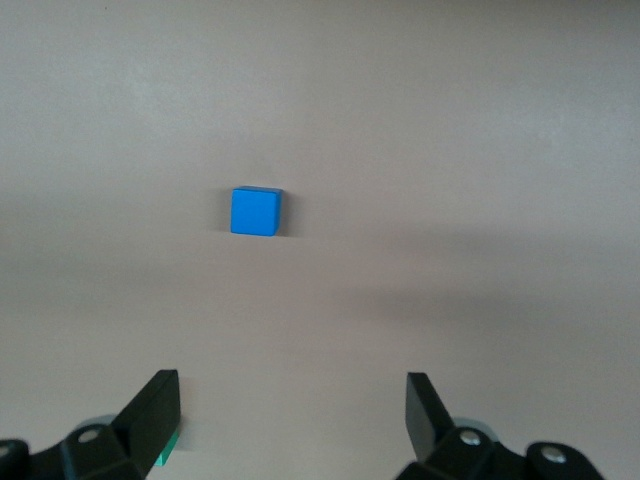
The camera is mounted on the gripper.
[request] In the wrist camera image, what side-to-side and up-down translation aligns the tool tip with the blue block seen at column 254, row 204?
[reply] left: 2.4 in / up: 2.7 in
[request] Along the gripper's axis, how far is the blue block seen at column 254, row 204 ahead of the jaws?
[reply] 10.6 in
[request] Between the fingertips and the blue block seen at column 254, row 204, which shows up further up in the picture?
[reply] the blue block seen at column 254, row 204
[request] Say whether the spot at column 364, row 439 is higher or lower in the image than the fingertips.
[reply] lower
